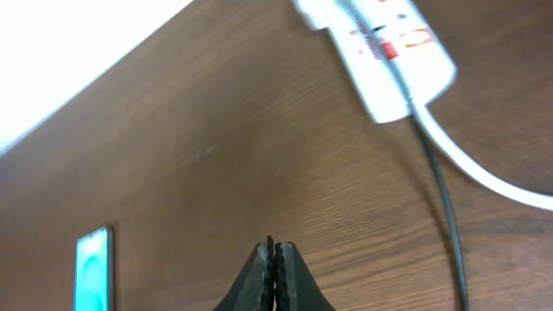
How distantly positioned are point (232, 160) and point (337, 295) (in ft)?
0.535

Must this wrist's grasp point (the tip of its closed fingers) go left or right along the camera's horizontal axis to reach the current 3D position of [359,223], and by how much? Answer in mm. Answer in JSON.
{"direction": "right", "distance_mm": 68}

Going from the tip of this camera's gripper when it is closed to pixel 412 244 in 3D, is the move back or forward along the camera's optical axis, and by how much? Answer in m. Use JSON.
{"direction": "forward", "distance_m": 0.106}

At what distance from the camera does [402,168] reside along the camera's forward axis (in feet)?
0.716

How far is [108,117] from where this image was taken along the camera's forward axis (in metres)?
0.448

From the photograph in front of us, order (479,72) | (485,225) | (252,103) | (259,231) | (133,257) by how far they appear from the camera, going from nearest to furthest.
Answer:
1. (485,225)
2. (479,72)
3. (259,231)
4. (252,103)
5. (133,257)

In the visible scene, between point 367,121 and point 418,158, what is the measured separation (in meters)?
0.052

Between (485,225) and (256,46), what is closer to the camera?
(485,225)

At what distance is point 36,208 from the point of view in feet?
1.567

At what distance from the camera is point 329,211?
236mm

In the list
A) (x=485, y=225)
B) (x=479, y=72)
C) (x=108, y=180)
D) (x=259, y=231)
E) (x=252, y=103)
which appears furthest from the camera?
(x=108, y=180)

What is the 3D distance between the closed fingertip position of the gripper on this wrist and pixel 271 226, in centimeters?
16.6

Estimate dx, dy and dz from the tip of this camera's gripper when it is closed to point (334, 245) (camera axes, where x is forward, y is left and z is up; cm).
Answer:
(13.1, -4.9, -3.9)

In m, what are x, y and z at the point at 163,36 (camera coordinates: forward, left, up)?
(0.437, 0.173, 0.185)

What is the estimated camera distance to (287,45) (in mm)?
311

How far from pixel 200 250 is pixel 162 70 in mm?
271

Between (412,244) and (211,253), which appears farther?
(211,253)

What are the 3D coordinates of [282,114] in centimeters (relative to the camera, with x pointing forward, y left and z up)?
(28.8, -0.8, 4.1)

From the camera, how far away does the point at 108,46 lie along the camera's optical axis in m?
0.449

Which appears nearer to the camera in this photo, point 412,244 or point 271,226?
point 412,244

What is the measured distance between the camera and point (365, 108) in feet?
0.808

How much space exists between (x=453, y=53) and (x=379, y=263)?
17.6 cm

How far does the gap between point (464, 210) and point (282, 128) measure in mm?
167

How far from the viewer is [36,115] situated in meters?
0.535

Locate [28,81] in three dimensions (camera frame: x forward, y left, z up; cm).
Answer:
(46.7, 41.4, 12.3)

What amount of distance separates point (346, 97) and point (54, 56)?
465mm

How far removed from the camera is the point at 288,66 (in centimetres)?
30.2
